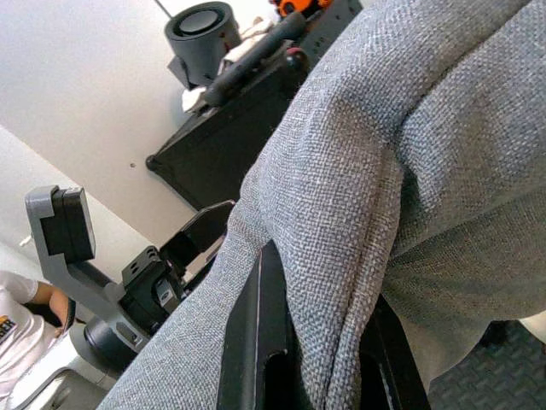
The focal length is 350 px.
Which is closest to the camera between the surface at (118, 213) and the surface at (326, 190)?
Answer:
the surface at (326, 190)
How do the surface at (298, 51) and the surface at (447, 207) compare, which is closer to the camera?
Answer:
the surface at (447, 207)
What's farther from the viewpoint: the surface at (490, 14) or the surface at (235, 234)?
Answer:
the surface at (235, 234)
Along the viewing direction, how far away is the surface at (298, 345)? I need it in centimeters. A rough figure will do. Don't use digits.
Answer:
six centimetres
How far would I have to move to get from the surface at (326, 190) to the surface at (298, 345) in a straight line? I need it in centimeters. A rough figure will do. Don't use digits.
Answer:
three centimetres
